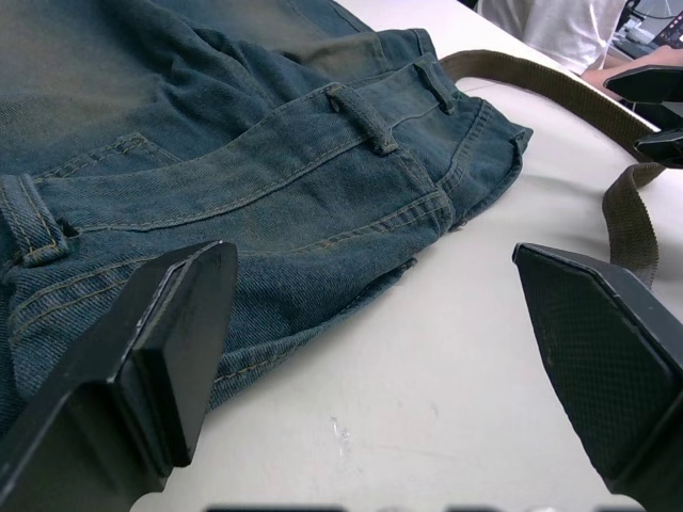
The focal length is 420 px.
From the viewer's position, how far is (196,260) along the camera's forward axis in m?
0.076

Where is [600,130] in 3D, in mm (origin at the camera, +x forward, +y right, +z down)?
(432, 274, -130)

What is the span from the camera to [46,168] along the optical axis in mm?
186

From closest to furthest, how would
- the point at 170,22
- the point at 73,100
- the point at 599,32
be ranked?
the point at 73,100
the point at 170,22
the point at 599,32

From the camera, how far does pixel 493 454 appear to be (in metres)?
0.162

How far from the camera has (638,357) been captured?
0.199 ft

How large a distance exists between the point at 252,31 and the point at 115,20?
0.099 meters

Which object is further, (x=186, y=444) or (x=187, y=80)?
(x=187, y=80)

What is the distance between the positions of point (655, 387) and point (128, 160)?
0.726 ft

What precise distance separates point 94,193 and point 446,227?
0.587ft

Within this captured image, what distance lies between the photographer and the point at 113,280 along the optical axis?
0.156m

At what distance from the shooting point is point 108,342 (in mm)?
58

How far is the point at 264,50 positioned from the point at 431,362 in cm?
23.9

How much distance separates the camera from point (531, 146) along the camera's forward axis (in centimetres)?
36.7

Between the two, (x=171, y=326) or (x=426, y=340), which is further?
(x=426, y=340)

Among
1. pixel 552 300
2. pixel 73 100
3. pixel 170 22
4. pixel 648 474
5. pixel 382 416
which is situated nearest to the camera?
pixel 648 474

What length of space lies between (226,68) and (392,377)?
22.2 cm

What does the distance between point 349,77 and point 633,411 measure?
0.309 m

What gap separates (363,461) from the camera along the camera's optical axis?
0.147m

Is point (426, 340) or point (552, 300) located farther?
point (426, 340)

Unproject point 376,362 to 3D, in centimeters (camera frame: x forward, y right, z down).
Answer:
(17.5, 1.6, 4.4)

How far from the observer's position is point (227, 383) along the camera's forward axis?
143 mm

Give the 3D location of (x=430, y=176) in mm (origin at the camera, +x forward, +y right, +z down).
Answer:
(261, 57, -49)
